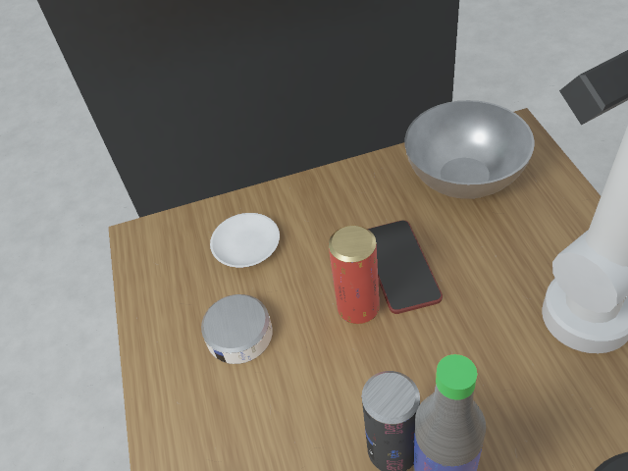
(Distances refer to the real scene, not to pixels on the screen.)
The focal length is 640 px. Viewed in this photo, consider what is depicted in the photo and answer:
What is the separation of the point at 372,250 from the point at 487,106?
1.176ft

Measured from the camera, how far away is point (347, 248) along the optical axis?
711 mm

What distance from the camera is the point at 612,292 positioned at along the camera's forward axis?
653 millimetres

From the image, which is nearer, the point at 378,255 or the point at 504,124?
the point at 378,255

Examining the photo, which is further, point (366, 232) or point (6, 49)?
point (6, 49)

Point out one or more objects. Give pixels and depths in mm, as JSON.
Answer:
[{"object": "bowl", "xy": [468, 148], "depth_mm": 969}, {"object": "can", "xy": [236, 329], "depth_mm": 776}, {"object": "bottle", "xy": [449, 420], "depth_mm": 530}]

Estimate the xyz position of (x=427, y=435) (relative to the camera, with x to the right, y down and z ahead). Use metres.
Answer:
(0.096, 0.170, 0.554)

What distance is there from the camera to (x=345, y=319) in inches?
31.55

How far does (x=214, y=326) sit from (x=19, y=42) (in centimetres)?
231.9

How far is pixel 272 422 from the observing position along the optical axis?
28.82 inches

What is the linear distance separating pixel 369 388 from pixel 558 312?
0.898ft

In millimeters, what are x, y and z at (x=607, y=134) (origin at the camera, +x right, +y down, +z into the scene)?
(839, -288, 1889)

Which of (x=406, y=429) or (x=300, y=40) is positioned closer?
(x=406, y=429)

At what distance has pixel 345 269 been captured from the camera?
0.72 m

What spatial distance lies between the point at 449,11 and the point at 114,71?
61.4 centimetres

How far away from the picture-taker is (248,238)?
35.74 inches

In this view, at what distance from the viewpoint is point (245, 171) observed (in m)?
1.33

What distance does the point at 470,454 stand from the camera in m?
0.56
